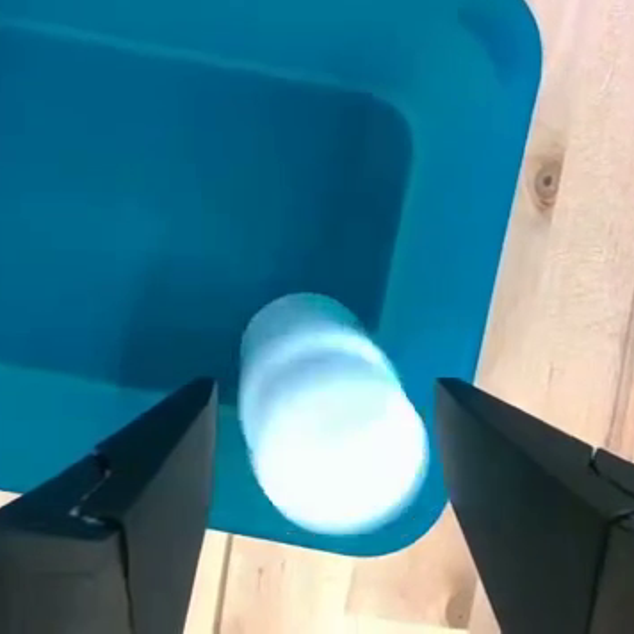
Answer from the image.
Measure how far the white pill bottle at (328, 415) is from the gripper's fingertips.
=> 0.9cm
